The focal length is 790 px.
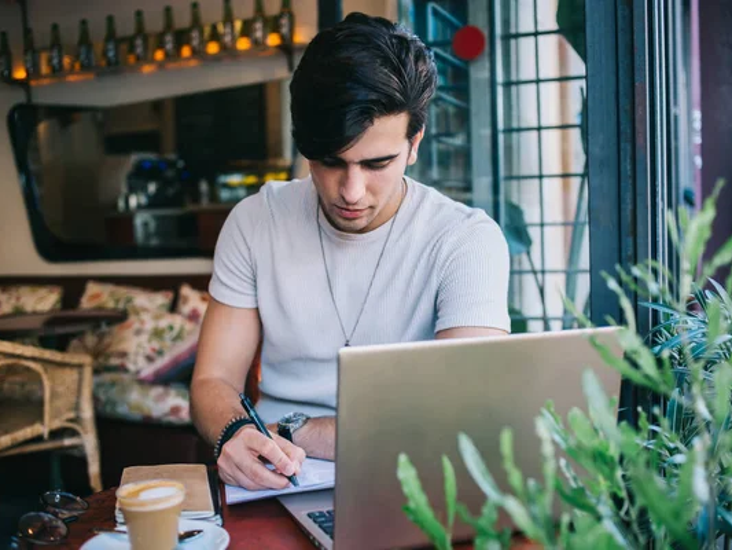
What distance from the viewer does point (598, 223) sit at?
1.42m

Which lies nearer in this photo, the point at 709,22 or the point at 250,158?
the point at 709,22

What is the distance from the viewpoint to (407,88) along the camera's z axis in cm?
151

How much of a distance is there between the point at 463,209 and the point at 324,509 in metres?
0.86

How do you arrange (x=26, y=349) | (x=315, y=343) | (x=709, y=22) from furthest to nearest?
1. (x=26, y=349)
2. (x=709, y=22)
3. (x=315, y=343)

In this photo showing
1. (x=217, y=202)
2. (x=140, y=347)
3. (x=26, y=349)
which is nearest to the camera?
(x=26, y=349)

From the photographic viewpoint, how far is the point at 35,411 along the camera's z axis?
3102 millimetres

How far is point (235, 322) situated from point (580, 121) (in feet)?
3.08

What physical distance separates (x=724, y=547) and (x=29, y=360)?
8.33 ft

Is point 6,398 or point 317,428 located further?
point 6,398

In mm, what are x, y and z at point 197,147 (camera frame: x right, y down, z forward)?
(-1003, -755, 4693)

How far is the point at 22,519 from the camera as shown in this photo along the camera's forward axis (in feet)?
3.43

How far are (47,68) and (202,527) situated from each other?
15.5 feet

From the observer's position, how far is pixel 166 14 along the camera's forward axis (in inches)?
187

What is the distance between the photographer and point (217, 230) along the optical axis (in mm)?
4637

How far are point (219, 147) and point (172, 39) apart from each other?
0.72 m

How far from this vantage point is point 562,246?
2.11 meters

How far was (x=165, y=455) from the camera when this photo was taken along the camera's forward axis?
3.52 meters

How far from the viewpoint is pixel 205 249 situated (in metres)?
4.73

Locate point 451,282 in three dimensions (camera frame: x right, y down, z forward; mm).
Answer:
(176, 16, 1628)

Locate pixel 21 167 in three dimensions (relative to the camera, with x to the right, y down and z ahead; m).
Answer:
(-2.29, -0.72, 5.26)

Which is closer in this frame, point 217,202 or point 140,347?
point 140,347

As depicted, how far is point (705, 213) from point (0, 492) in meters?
3.98
